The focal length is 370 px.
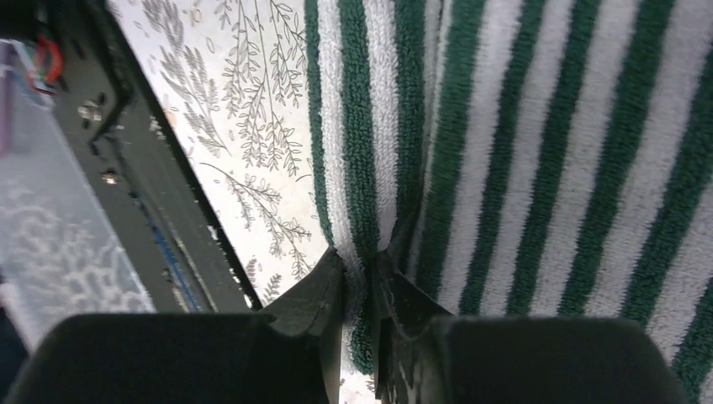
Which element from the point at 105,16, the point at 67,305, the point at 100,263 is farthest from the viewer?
the point at 67,305

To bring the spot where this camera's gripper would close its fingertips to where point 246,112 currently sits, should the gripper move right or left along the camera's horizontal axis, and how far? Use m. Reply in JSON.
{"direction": "left", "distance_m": 0.059}

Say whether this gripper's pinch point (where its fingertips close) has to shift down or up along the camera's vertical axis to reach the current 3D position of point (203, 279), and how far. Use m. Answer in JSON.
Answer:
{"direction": "down", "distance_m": 0.034}

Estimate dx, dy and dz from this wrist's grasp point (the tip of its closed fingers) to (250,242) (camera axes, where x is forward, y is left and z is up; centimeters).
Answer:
(7.1, 6.5, -0.5)

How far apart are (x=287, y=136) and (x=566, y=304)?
0.142 m

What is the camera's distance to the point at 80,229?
336 millimetres

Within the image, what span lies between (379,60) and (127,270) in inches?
12.06

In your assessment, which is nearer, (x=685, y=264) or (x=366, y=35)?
(x=366, y=35)

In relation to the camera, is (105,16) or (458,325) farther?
(105,16)

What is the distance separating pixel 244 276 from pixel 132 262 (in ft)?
0.424

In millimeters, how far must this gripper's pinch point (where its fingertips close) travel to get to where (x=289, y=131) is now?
72

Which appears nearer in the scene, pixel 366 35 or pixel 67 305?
pixel 366 35

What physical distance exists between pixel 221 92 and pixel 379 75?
12.8 cm

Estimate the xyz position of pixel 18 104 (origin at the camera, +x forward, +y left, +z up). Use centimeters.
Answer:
(32.6, 30.7, 9.2)

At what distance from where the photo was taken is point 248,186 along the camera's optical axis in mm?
208

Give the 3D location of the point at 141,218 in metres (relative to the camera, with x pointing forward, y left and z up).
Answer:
(0.270, 0.163, -0.009)

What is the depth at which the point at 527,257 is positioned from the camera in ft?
0.441

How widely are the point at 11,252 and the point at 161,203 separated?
382 millimetres

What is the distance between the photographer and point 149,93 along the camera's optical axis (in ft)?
0.766

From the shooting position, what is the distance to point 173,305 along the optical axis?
281mm

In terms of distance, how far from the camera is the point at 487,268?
141mm

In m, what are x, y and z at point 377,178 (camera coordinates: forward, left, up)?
(0.113, -0.005, 0.009)

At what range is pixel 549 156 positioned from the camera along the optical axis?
0.401 ft

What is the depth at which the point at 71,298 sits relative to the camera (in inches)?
15.88

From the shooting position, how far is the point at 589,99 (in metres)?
0.113

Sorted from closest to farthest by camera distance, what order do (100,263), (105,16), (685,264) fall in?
(685,264), (105,16), (100,263)

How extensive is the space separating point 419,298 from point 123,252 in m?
0.302
